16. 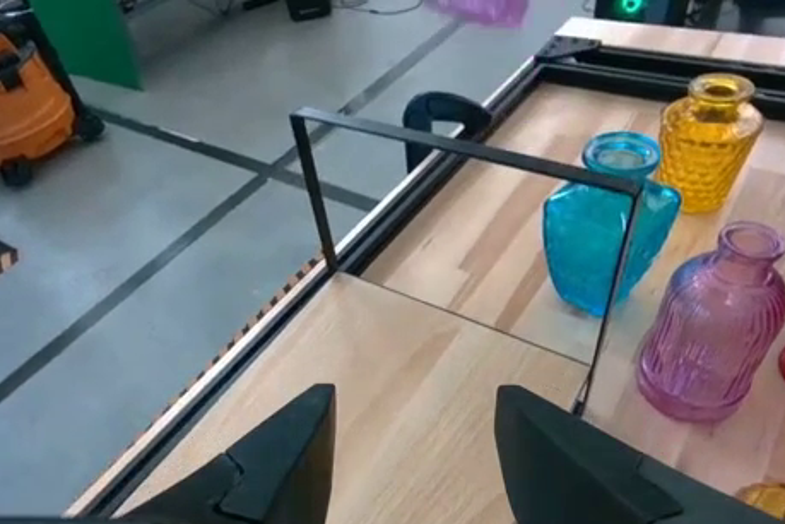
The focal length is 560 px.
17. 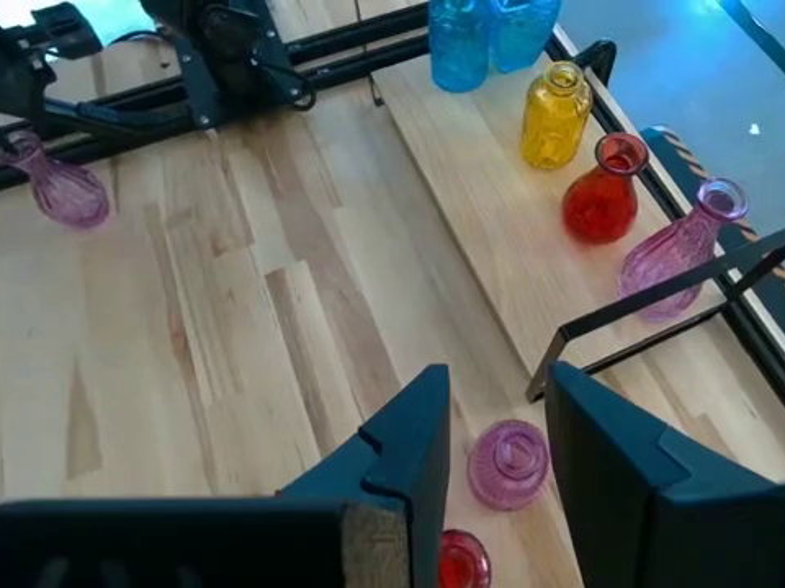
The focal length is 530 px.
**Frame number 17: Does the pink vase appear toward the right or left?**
right

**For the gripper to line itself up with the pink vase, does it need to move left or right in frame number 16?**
right

